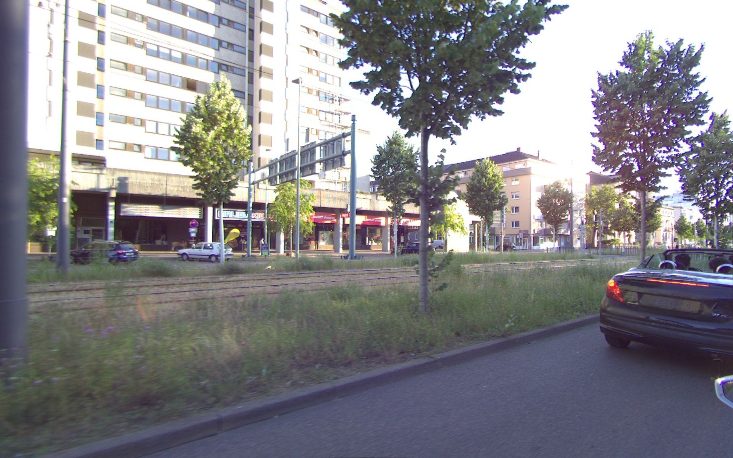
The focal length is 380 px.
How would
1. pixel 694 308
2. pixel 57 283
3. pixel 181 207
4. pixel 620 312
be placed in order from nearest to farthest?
pixel 694 308 → pixel 620 312 → pixel 57 283 → pixel 181 207

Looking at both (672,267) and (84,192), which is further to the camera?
(84,192)

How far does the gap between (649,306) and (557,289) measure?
121 inches

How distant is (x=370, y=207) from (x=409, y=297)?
43.7 meters

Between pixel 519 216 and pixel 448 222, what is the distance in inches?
1412

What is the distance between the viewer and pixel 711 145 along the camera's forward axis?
17693 millimetres

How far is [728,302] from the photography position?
391cm

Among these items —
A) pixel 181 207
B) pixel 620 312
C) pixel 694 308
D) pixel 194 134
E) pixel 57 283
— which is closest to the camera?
pixel 694 308

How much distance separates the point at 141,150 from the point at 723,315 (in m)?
48.0

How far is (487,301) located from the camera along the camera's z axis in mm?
6769

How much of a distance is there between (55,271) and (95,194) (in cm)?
2772

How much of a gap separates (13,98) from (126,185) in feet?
102

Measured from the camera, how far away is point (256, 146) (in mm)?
47003

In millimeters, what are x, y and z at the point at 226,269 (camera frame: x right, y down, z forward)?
(-5217, 1334, 13722)

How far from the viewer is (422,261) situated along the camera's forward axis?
621cm

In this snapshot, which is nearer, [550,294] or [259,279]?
[550,294]

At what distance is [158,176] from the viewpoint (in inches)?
1210

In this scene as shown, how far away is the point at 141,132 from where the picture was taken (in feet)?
135

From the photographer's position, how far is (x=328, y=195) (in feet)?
133

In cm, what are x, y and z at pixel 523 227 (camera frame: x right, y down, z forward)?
(2970, -74, 7213)

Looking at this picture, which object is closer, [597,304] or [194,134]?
[597,304]

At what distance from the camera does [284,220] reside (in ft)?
107

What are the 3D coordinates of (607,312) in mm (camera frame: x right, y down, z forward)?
(3004, 982, 4746)
